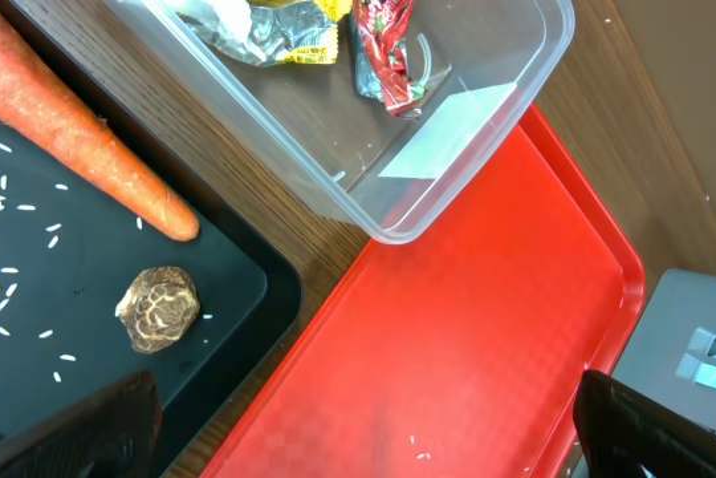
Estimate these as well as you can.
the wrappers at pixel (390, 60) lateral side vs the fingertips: Right.
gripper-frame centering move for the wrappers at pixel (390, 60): Right by 1.3 centimeters, up by 5.4 centimeters.
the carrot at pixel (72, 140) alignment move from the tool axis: Left by 13.7 centimeters, up by 2.7 centimeters.
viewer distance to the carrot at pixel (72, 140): 19.7 centimeters.
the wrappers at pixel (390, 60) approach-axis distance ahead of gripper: 24.0 centimeters.
